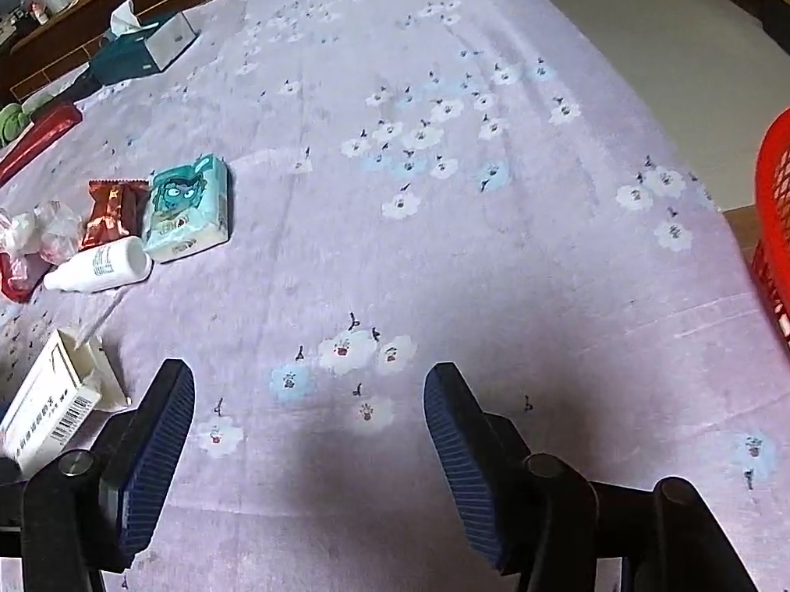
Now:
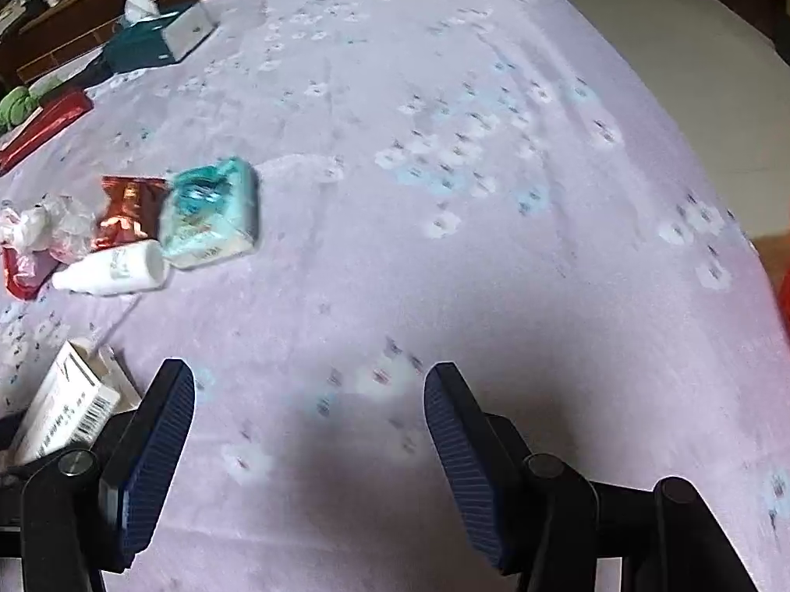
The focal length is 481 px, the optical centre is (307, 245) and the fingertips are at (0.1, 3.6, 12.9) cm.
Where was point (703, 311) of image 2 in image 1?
[663, 271]
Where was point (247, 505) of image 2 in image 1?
[219, 477]
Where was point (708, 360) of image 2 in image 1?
[670, 319]
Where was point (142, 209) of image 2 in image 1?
[124, 209]
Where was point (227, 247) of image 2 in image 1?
[202, 239]
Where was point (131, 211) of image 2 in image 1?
[114, 211]
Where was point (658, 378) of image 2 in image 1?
[618, 339]
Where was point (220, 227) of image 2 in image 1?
[195, 220]
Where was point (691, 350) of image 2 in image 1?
[651, 311]
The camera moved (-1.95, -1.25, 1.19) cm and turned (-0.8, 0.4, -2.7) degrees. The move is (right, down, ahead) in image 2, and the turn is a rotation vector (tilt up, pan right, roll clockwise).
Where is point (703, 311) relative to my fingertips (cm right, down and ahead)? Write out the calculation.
In image 1: (663, 271)
Lens distortion: too large to triangulate
Estimated depth: about 15.5 cm
Right of the camera: about 17.3 cm
Down from the camera: about 2.9 cm
From the fingertips = (right, down, depth) - fingertips = (17.3, 2.9, 15.5) - (0.1, 3.6, 12.9) = (17.2, -0.7, 2.6) cm
Would closing now pinch that exact spot? no
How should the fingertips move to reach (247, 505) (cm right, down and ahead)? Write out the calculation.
In image 1: (219, 477)
Lens distortion: significant, but it mostly cancels in the depth
With the camera's turn undone = (219, 477) rotated by (0.8, -0.4, 2.7) degrees = (205, 465)
Parallax in x = 205 - 247 = -42 px
Pixels from centre = 205 - 307 = -102 px
Depth = (focal length * move right - pixels from centre * move ahead) / parallax = (481 * (-1.95) - (-102) * 1.19) / (-42) = (-937.95 - (-121.38)) / (-42) = -816.57 / (-42) = 19.4 cm
Right of the camera: about -2.7 cm
Down from the camera: about 11.8 cm
From the fingertips = (right, down, depth) - fingertips = (-2.7, 11.8, 19.4) - (0.1, 3.6, 12.9) = (-2.8, 8.2, 6.5) cm
Would closing now pinch that exact spot? no
